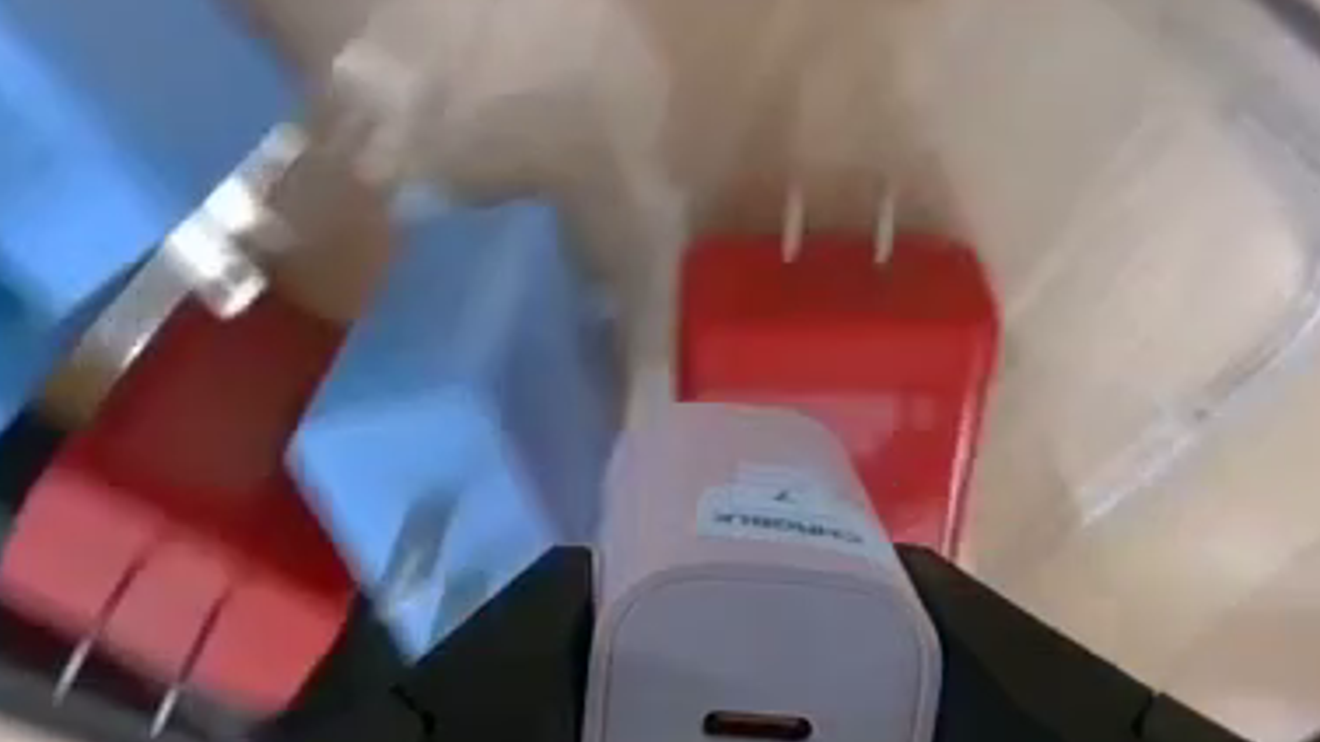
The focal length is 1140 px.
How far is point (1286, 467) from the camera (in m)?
0.202
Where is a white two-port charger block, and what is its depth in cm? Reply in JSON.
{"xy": [765, 656], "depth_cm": 8.5}
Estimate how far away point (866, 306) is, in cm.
16.3
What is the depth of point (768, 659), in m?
0.085
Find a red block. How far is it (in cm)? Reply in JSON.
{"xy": [835, 334], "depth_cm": 15.8}
